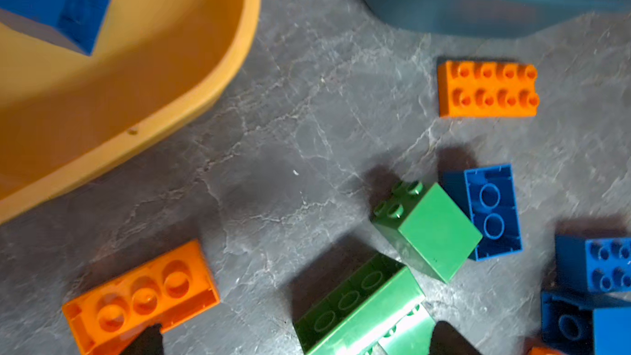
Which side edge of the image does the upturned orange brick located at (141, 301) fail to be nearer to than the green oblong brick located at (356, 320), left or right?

right

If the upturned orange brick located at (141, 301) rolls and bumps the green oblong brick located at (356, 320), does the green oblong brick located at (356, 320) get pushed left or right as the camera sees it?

right

